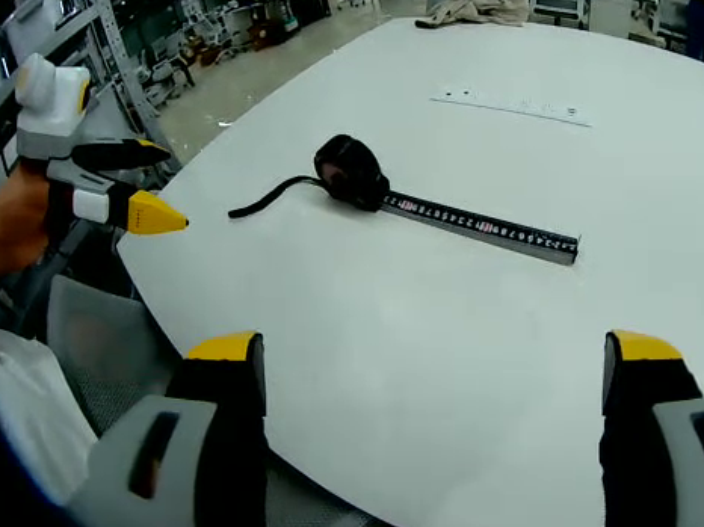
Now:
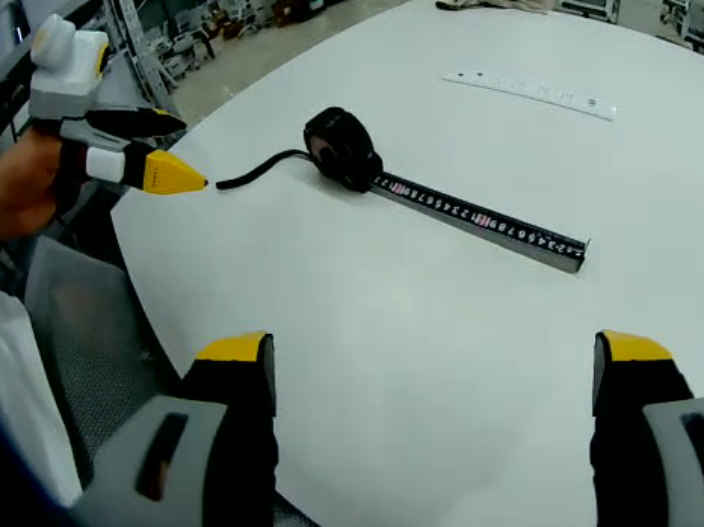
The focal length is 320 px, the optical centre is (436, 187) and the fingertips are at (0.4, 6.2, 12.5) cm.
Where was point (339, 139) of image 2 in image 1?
[351, 165]
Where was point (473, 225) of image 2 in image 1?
[478, 232]
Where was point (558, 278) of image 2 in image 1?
[555, 273]
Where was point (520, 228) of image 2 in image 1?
[519, 231]
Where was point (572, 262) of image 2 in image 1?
[567, 256]
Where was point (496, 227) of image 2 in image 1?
[498, 232]
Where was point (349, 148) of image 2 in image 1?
[362, 173]
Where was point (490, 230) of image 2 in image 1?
[493, 235]
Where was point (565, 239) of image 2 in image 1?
[559, 236]
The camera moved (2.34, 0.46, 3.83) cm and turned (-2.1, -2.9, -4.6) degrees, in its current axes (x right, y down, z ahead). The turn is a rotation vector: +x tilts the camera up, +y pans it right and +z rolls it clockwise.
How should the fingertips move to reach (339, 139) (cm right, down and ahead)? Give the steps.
Same point in image 1: (351, 165)
Lens distortion: small
Corrected for the turn = (351, 165) rotated by (2.1, 2.9, 4.6) degrees = (370, 147)
Disparity in x = 370 - 339 = 31 px
Pixels from centre = 370 - 436 = -66 px
Depth = (focal length * move right - pixels from centre * move ahead) / disparity = (320 * 2.34 - (-66) * 3.83) / 31 = (748.8 - (-252.78)) / 31 = 1001.58 / 31 = 32.3 cm
Right of the camera: about -10.2 cm
Down from the camera: about -5.0 cm
Offset = (right, down, depth) - fingertips = (-10.2, -5.0, 32.3) - (0.4, 6.2, 12.5) = (-10.6, -11.2, 19.8) cm
Would the fingertips close on that exact spot? no
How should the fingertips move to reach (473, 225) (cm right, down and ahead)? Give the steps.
Same point in image 1: (478, 232)
Lens distortion: small
Corrected for the turn = (478, 232) rotated by (2.1, 2.9, 4.6) degrees = (491, 224)
Disparity in x = 491 - 473 = 18 px
Pixels from centre = 491 - 436 = 55 px
Depth = (focal length * move right - pixels from centre * move ahead) / disparity = (320 * 2.34 - 55 * 3.83) / 18 = (748.8 - 210.65) / 18 = 538.15 / 18 = 29.9 cm
Right of the camera = (x - centre x) * depth / focal length = (473 - 436) * 29.9 / 320 = 3.5 cm
Down from the camera = (y - centre y) * depth / focal length = (225 - 187) * 29.9 / 320 = 3.6 cm
Offset = (right, down, depth) - fingertips = (3.5, 3.6, 29.9) - (0.4, 6.2, 12.5) = (3.1, -2.6, 17.4) cm
Would the fingertips close on that exact spot? no
